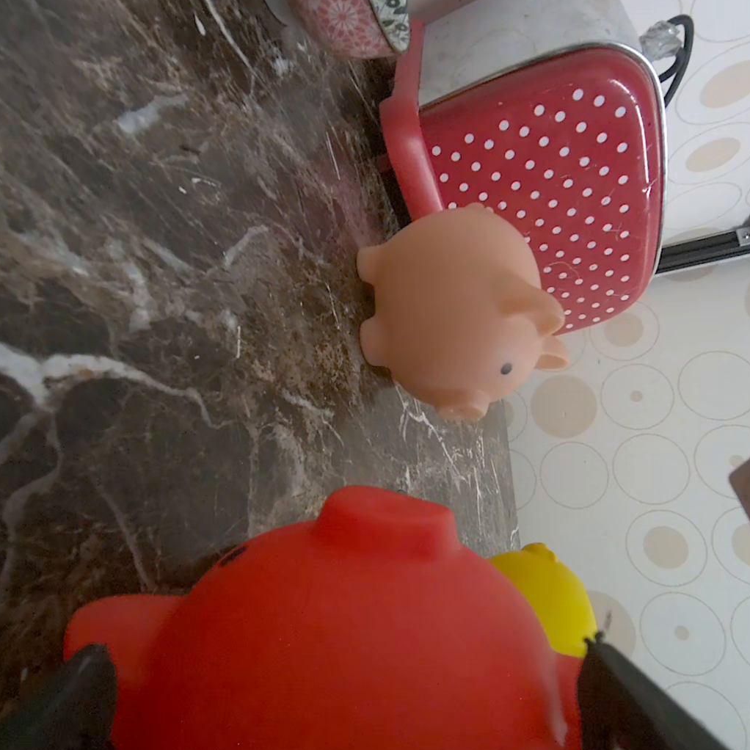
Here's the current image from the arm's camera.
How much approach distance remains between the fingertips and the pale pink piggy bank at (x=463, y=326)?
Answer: approx. 0.190 m
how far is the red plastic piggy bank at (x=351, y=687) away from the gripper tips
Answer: approx. 0.012 m
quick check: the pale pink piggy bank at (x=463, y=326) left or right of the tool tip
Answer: right
